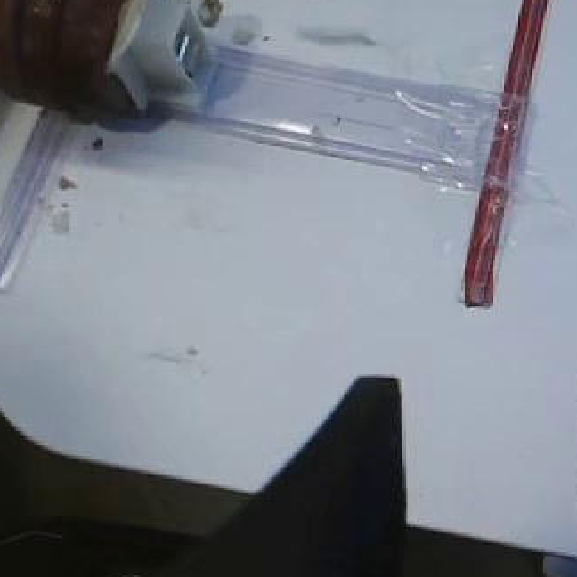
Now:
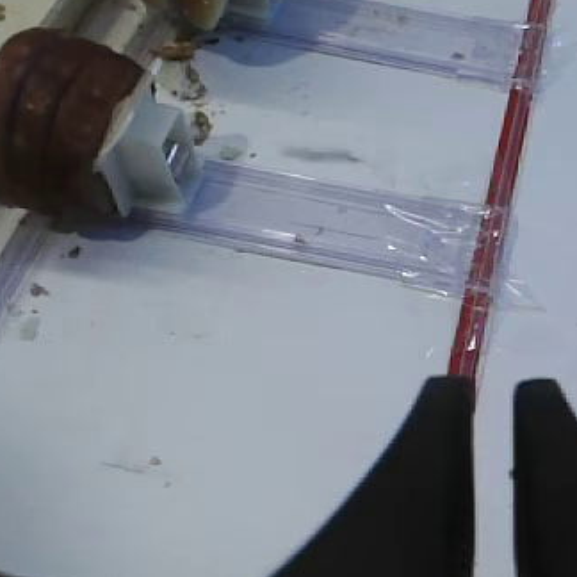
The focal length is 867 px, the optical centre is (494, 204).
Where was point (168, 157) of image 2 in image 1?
[179, 53]
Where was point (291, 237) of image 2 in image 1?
[308, 130]
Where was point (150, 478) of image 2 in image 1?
[187, 367]
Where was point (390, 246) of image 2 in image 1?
[408, 139]
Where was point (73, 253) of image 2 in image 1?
[96, 145]
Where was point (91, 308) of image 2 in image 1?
[119, 202]
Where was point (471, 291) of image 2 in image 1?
[488, 185]
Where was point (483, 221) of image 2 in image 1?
[501, 112]
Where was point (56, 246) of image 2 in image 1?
[78, 138]
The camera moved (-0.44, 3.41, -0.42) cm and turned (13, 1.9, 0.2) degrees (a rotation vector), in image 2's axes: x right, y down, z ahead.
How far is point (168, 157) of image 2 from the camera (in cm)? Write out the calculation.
In image 1: (179, 53)
Lens distortion: small
Corrected for the turn = (179, 53) rotated by (-13, -1.9, -0.2) degrees = (150, 252)
Parallax in y = 252 - 157 = 95 px
Pixels from centre = 252 - 204 = 48 px
Depth = (focal length * move down - pixels from centre * move ahead) / parallax = (867 * 3.41 - 48 * (-0.42)) / 95 = (2956.47 - (-20.16)) / 95 = 2976.63 / 95 = 31.3 cm
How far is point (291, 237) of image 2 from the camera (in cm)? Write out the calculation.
In image 1: (308, 130)
Lens distortion: small
Corrected for the turn = (308, 130) rotated by (-13, -1.9, -0.2) degrees = (276, 329)
Parallax in y = 329 - 237 = 92 px
Pixels from centre = 329 - 204 = 125 px
Depth = (focal length * move down - pixels from centre * move ahead) / parallax = (867 * 3.41 - 125 * (-0.42)) / 92 = (2956.47 - (-52.5)) / 92 = 3008.97 / 92 = 32.7 cm
